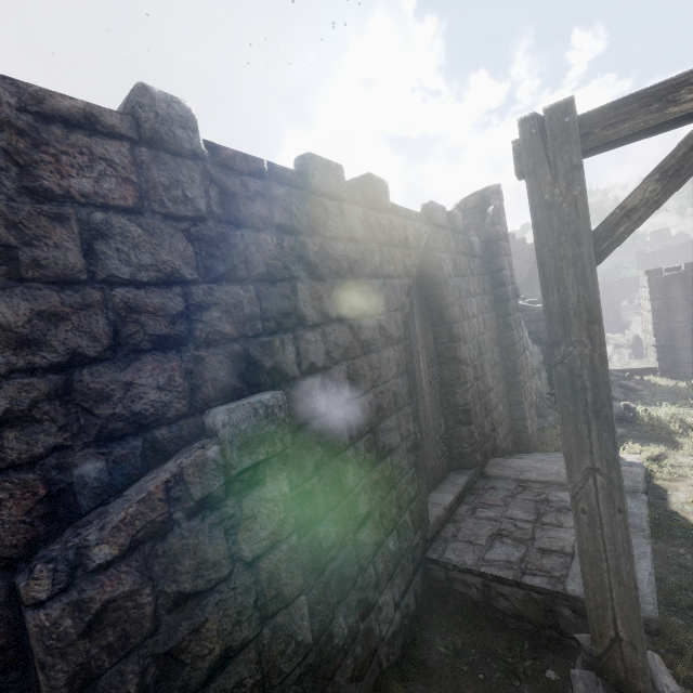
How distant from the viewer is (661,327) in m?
17.3

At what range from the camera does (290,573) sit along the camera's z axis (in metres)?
2.35

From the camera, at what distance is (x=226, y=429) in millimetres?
2004

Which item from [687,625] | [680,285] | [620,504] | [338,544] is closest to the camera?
[620,504]

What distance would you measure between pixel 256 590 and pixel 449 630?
3213mm

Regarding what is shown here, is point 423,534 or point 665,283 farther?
point 665,283

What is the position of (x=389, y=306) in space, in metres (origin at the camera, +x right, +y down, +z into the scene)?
(0.53, -0.49, 4.32)

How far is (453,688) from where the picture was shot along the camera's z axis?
342 centimetres

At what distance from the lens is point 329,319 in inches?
133

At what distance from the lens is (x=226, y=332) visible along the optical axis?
7.80 ft

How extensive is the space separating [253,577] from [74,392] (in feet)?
4.86

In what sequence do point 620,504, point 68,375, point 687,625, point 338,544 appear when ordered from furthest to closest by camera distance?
point 687,625 → point 338,544 → point 620,504 → point 68,375

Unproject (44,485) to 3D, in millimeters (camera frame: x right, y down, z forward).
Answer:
(-1402, 647, 1610)

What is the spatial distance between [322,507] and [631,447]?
329 inches

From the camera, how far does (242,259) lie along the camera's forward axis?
2.55m

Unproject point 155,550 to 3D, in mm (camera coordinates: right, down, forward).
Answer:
(-942, 1006, 1708)

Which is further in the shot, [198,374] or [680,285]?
[680,285]

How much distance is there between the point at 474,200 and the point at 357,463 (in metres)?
8.38

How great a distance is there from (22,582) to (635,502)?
6.55 meters

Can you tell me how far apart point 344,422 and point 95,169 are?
2.68m

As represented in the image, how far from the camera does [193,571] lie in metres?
1.84

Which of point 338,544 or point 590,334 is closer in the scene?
point 590,334

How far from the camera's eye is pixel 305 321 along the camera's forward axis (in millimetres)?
3096
